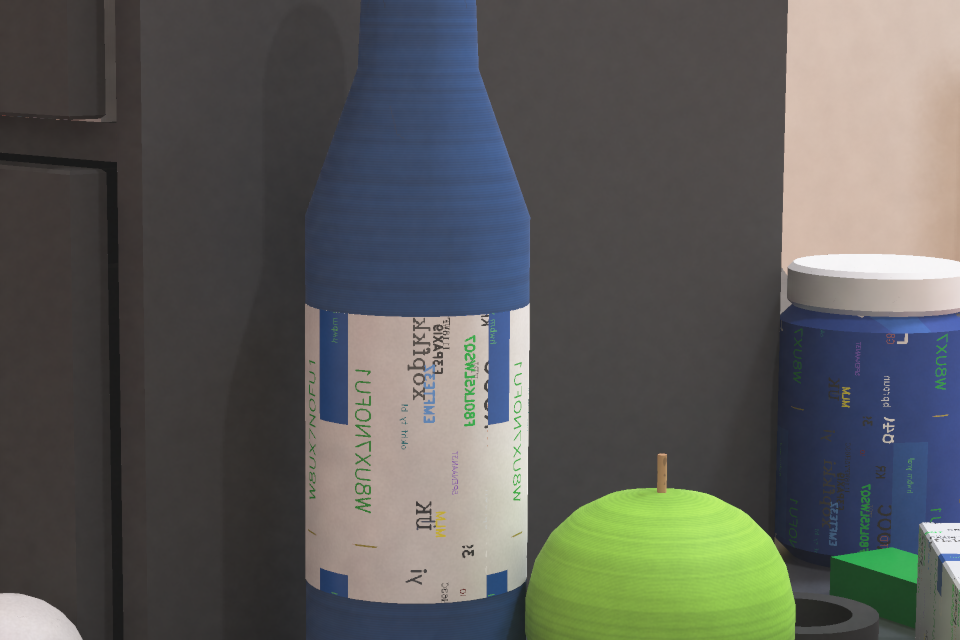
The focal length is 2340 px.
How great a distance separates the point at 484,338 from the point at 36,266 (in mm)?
121

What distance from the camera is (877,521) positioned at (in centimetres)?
80.0

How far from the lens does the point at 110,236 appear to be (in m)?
0.976

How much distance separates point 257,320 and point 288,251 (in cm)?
2.1

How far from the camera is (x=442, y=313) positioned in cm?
59.6

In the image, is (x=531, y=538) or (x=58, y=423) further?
(x=531, y=538)

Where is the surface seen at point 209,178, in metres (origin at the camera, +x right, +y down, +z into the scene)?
(-0.072, -0.038, 0.619)

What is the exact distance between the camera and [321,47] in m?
0.644

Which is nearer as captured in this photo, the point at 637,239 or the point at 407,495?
the point at 407,495

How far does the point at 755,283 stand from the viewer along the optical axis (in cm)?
80.5

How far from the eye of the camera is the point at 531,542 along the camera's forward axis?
73.1 cm

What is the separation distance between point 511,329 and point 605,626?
8.1 cm

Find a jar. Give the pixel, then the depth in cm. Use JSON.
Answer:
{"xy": [867, 403], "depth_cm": 79.5}

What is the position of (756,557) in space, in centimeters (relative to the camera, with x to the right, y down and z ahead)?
(7.1, 6.1, 60.2)

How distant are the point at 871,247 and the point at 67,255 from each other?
3.184 m

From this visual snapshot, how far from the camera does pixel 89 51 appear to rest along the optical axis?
605 millimetres

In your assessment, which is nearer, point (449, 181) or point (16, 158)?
point (449, 181)

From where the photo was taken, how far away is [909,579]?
0.739 meters
